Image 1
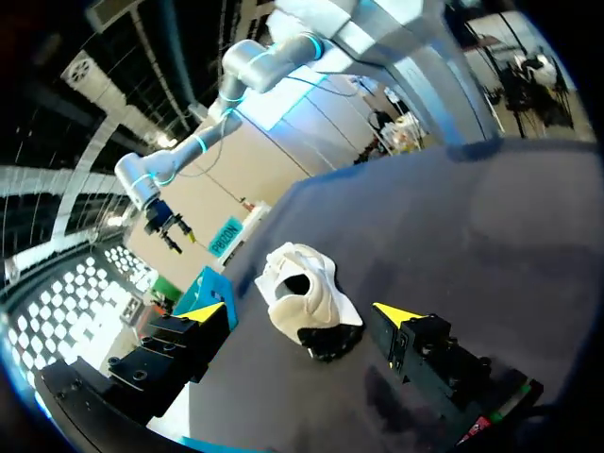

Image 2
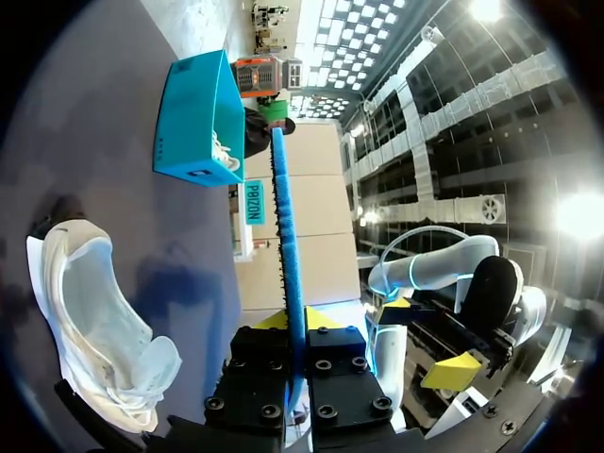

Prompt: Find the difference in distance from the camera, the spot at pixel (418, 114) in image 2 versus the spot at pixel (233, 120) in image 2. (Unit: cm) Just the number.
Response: 305.1

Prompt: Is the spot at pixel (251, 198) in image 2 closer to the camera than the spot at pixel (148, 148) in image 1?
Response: yes

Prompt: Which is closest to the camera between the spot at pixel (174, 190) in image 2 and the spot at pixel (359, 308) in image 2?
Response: spot at pixel (174, 190) in image 2

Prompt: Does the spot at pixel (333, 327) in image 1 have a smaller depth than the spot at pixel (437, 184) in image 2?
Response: yes

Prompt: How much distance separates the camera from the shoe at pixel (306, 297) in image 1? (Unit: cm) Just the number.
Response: 22.6

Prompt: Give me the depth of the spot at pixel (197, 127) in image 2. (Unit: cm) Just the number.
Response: 31.3

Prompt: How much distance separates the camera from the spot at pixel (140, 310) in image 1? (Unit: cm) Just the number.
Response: 256.4

